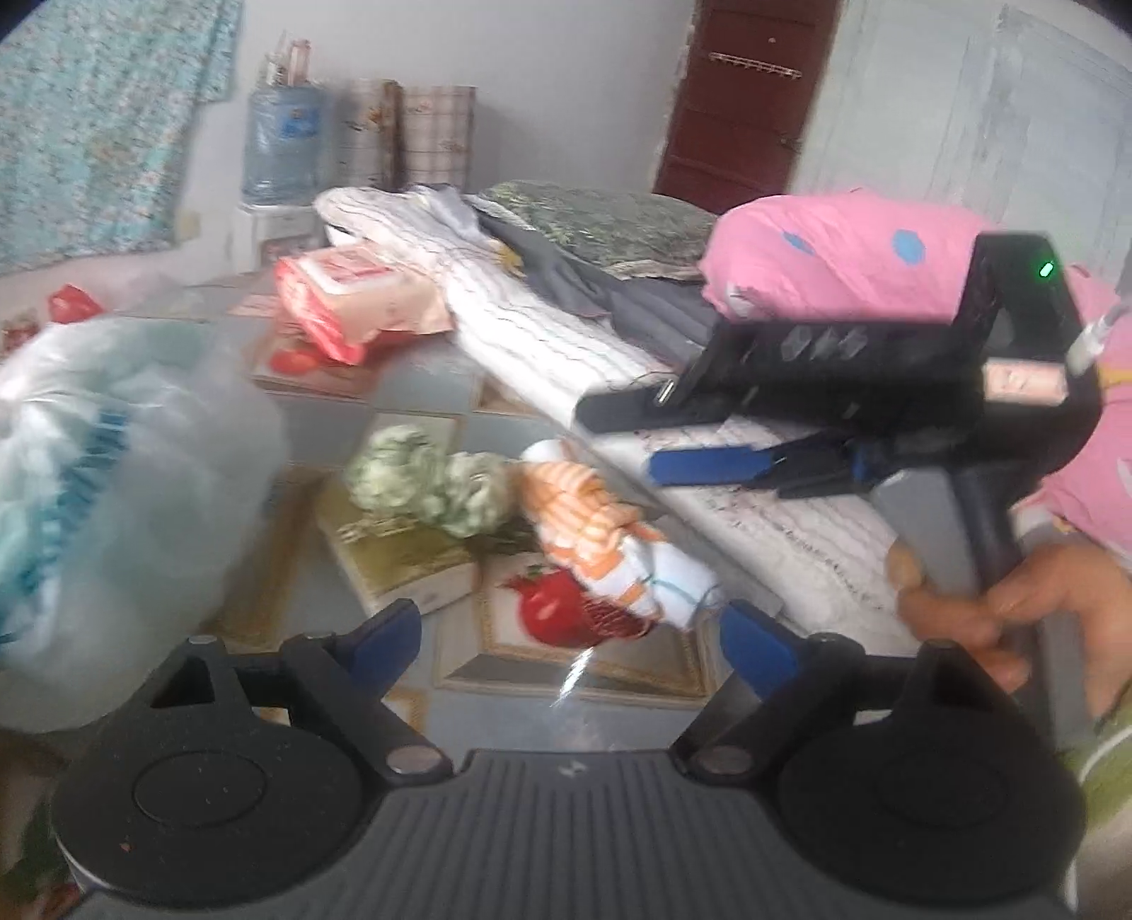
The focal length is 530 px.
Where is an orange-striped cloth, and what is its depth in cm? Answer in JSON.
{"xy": [599, 538], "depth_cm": 24.4}
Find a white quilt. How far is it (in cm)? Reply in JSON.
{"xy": [819, 550], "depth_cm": 27.7}
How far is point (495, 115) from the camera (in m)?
1.780
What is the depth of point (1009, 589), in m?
0.137
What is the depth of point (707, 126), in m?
2.342
